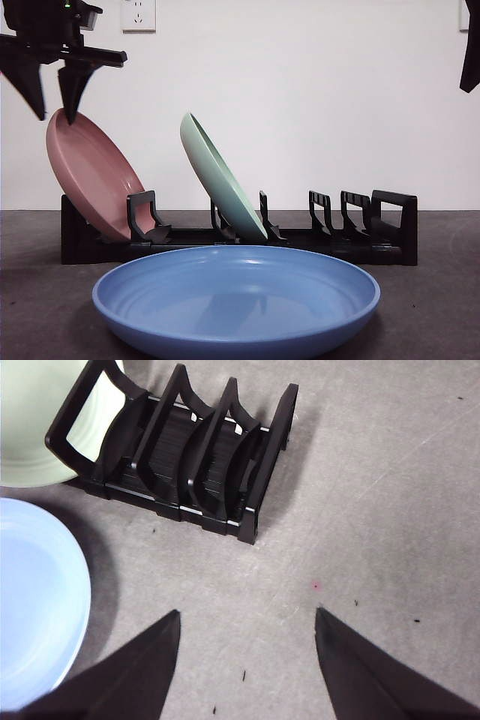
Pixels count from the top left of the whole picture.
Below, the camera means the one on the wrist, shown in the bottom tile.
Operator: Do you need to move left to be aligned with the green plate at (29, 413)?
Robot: yes
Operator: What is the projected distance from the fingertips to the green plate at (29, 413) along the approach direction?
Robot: approximately 0.240 m
